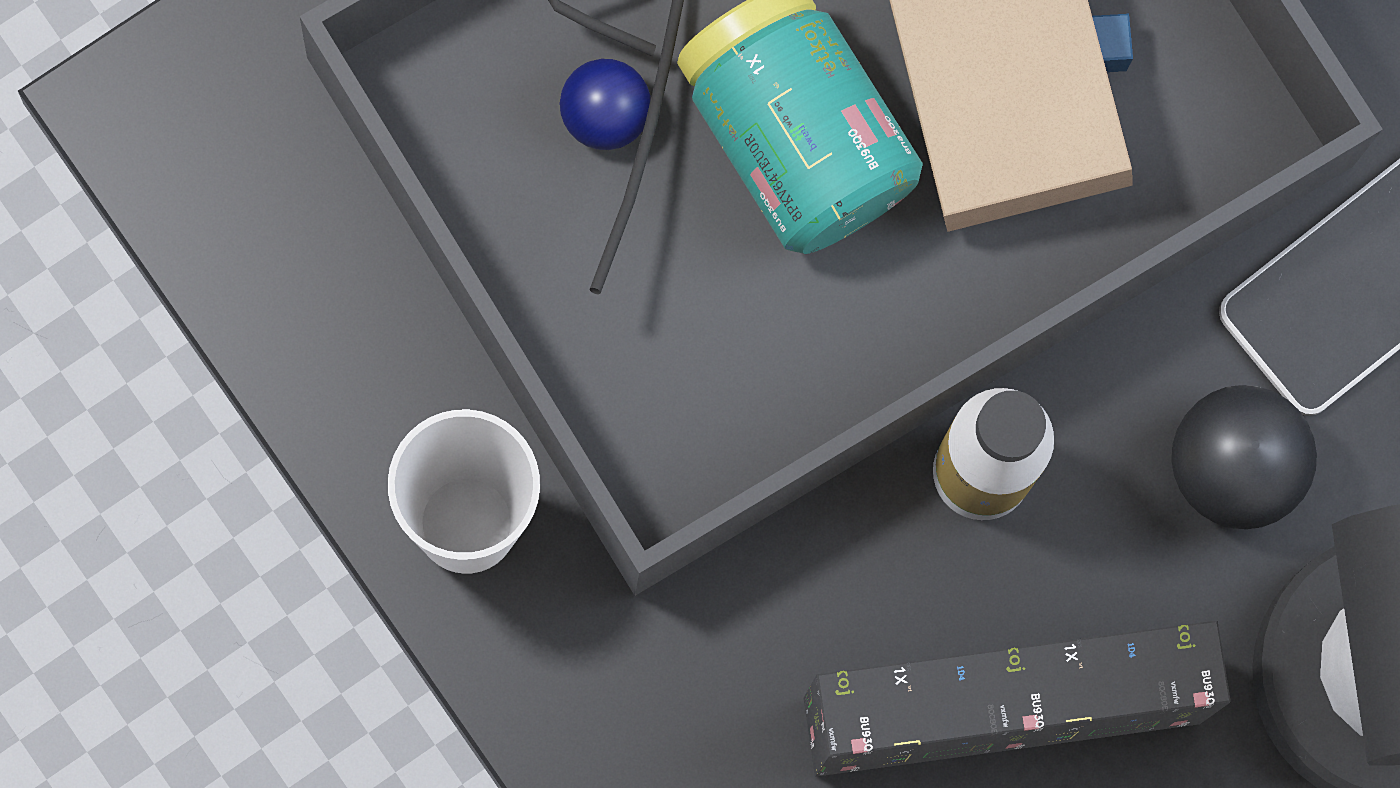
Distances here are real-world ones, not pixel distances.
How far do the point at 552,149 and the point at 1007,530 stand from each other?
0.918 feet

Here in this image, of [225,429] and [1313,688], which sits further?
[225,429]

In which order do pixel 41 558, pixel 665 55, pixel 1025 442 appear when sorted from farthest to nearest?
pixel 41 558
pixel 665 55
pixel 1025 442

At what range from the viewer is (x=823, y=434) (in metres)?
2.08

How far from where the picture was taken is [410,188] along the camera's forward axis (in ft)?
6.64

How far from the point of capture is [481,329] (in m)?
2.05

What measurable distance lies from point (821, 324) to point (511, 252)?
5.89 inches

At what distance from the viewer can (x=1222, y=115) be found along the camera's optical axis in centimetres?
212.1

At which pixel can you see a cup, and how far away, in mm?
(464, 488), 2073 mm

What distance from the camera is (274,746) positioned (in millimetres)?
2760

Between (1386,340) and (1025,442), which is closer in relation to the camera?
(1025,442)

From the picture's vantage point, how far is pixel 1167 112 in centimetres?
212.0

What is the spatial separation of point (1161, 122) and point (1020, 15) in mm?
97

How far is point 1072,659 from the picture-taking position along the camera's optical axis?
1.98 m

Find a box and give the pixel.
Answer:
(1015, 698)

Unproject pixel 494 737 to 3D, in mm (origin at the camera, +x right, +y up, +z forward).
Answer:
(-95, -159, 2056)

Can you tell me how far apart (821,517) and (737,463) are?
0.05m

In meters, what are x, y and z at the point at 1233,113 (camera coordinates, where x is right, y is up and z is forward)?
(0.254, 0.134, 2.121)

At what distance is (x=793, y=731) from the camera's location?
206.2cm
